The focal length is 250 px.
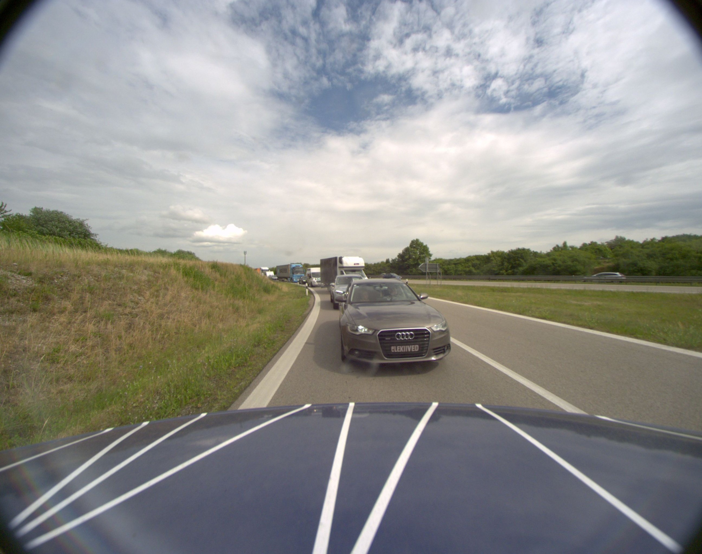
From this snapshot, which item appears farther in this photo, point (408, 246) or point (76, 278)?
point (408, 246)

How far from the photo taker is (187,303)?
9921mm

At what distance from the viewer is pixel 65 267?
7.64 metres

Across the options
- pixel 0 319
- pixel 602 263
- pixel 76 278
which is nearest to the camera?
pixel 0 319

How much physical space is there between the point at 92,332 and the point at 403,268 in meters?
76.9

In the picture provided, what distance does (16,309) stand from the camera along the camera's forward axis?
518cm

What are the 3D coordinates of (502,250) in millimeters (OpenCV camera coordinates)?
(36299, -7141, 59438)

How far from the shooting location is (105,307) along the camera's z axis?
6.96m

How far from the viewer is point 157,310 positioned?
8.26 metres

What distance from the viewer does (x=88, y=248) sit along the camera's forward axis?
26.6m

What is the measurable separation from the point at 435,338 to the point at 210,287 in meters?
12.7

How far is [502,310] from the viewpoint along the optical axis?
9.79 m

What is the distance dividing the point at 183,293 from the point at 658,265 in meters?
59.4

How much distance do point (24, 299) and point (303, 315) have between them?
764cm

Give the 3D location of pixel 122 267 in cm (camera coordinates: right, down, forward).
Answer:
(-925, -47, 992)

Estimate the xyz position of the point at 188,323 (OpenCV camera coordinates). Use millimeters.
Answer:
(-5570, 1502, 8360)

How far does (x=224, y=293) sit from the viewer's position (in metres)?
13.7

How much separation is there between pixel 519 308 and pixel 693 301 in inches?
497

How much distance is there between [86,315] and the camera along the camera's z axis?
20.2 ft

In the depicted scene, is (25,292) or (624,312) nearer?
(25,292)

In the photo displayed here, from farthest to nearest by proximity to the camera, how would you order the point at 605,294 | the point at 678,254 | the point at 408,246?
the point at 408,246 > the point at 678,254 > the point at 605,294

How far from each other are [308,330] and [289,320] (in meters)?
1.86

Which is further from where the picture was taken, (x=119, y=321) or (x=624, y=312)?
(x=624, y=312)
